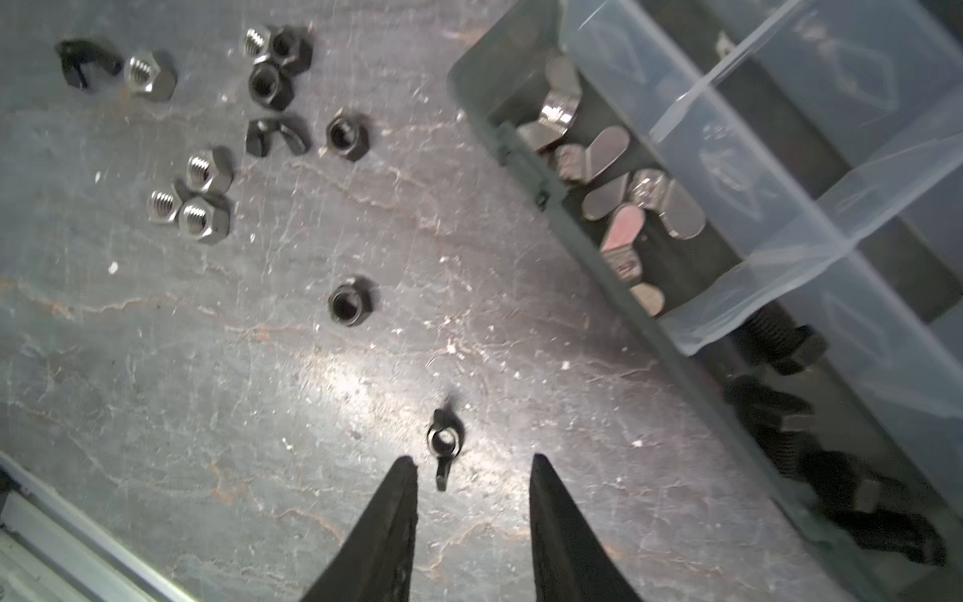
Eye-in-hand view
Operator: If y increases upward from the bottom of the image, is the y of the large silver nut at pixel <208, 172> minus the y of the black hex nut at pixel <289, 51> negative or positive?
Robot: negative
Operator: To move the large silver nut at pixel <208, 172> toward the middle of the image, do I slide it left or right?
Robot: right
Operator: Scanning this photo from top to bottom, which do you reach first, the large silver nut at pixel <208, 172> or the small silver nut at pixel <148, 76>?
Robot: the small silver nut
